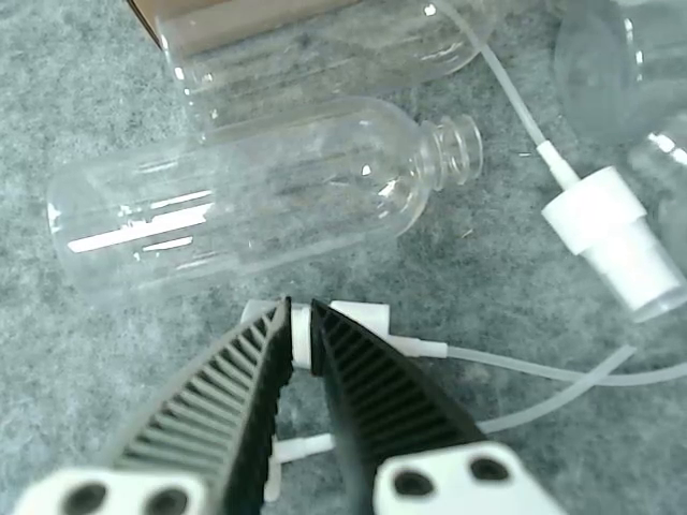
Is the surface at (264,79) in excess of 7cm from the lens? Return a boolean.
true
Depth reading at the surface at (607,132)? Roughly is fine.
Looks like 15cm.
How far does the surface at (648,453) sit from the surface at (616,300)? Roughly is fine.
roughly 4cm
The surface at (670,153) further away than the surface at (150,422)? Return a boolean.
true
